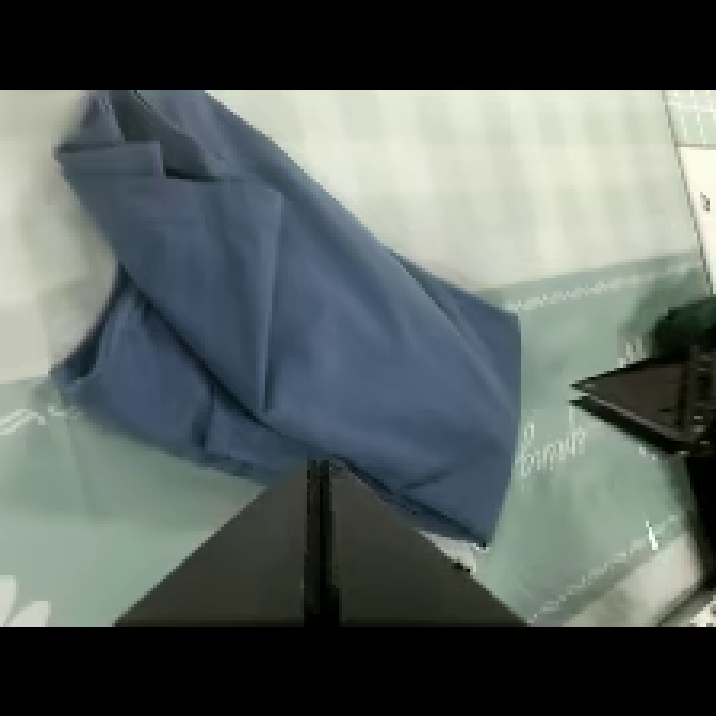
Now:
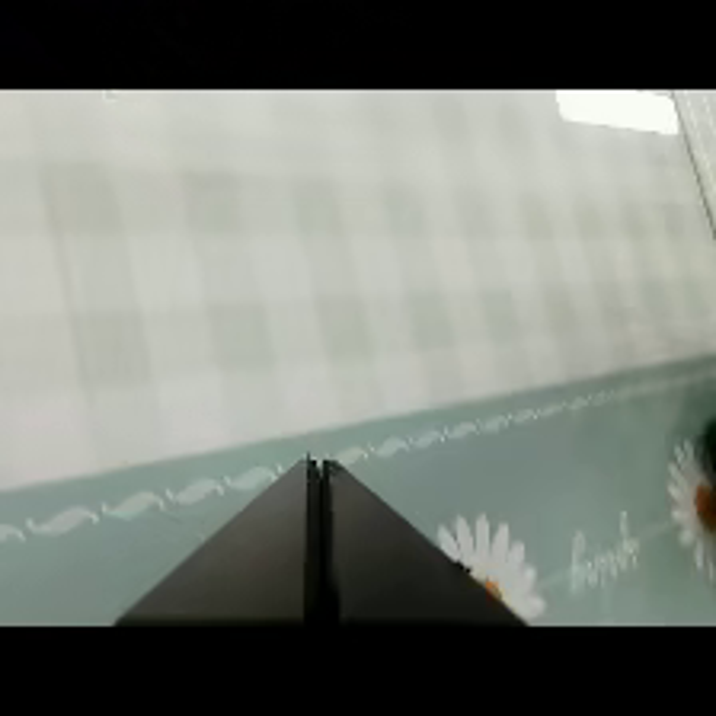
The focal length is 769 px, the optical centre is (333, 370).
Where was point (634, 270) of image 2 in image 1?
[593, 164]
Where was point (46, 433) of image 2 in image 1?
out of view
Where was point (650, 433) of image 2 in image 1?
[602, 327]
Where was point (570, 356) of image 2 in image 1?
[527, 251]
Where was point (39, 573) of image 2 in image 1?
out of view
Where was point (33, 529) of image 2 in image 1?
out of view
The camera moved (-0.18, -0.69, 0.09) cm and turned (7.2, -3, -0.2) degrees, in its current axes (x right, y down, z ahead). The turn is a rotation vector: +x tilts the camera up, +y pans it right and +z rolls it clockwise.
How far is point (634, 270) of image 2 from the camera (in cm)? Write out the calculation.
Same point in image 1: (593, 164)
Lens distortion: small
Without the rotation = (593, 164) rotated by (-7.2, 3, 0.2) degrees = (632, 263)
Shift in y = 263 − 270 = -7 px, too small to triangulate
Depth ≈ 70.1 cm
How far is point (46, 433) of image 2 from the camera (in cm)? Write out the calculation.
Same point in image 1: out of view, so can't triangulate
Depth ≈ 35.6 cm
